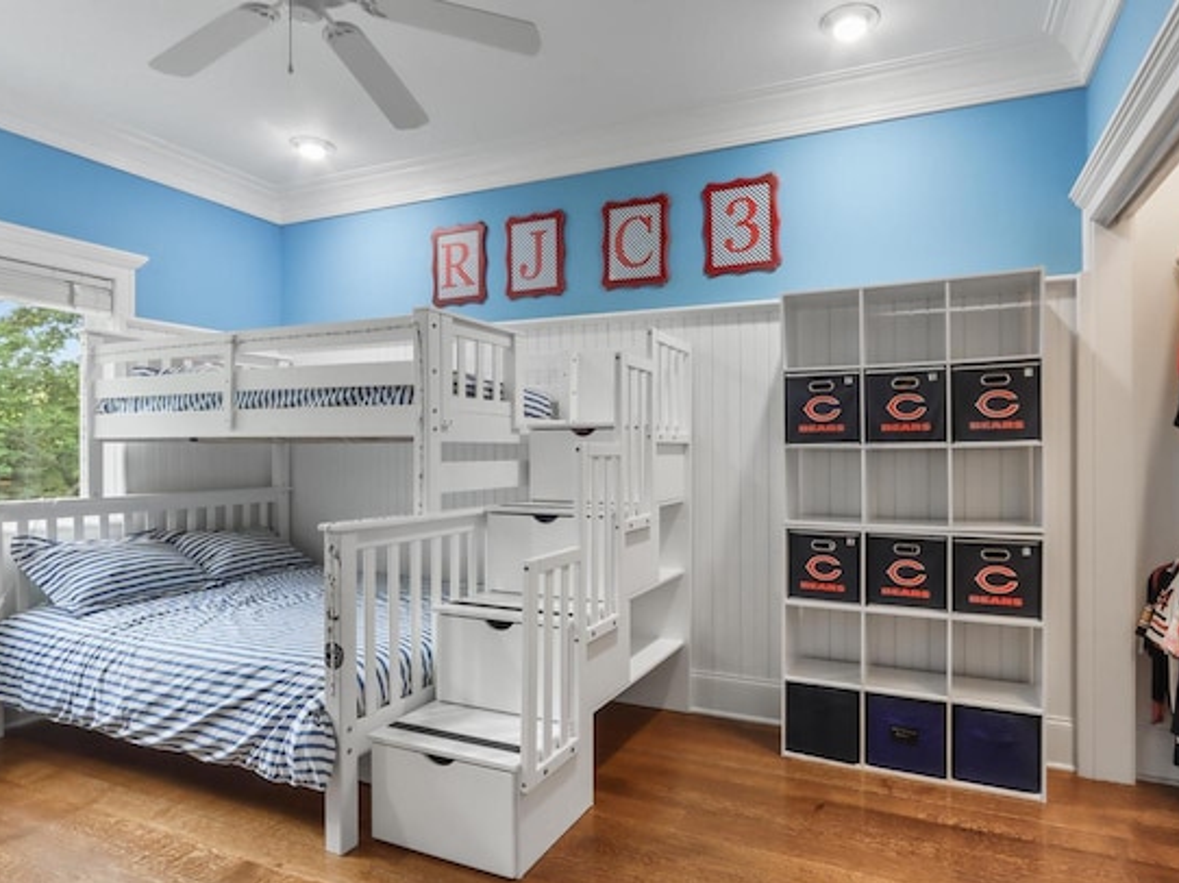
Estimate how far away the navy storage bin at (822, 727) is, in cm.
259.3
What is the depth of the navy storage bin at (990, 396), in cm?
238.3
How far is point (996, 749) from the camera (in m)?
2.367
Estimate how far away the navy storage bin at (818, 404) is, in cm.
258.6
